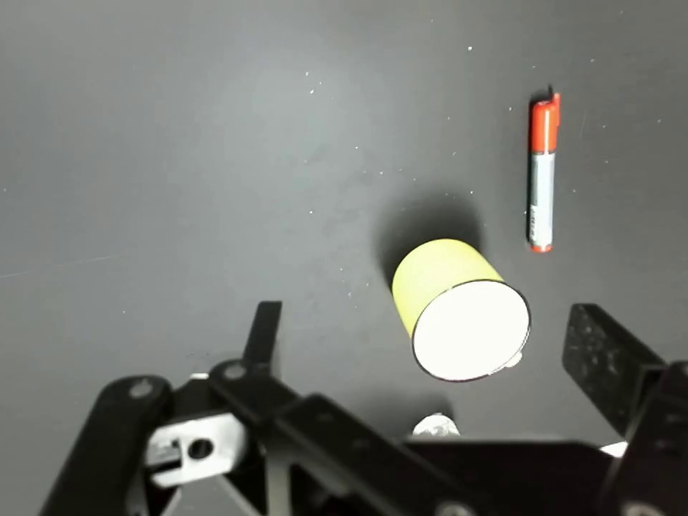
Between the spot at pixel 631,284 and the spot at pixel 160,198, the lens is nearest to the spot at pixel 160,198.
Between the spot at pixel 579,183 and the spot at pixel 208,453, the lens is nearest to the spot at pixel 208,453.
Between the spot at pixel 663,474 and the spot at pixel 260,238, the lens is nearest to the spot at pixel 663,474.
The spot at pixel 226,203 sits 16.3 inches from the camera.
Straight-line distance, the spot at pixel 663,474 to the spot at pixel 208,453: 3.3 inches.
